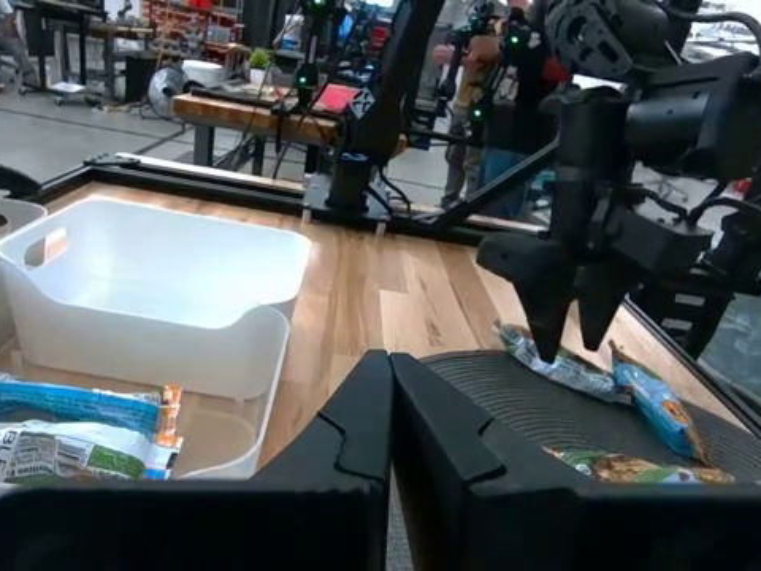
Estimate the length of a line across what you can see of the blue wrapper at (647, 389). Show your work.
Actual span: about 12.1 cm
Edges: (613, 347), (703, 460)
Span in the image = sqrt((703 - 613)^2 + (460 - 347)^2) = 144 px
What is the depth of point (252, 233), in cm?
44.0
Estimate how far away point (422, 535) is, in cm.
7.6
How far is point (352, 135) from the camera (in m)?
0.668
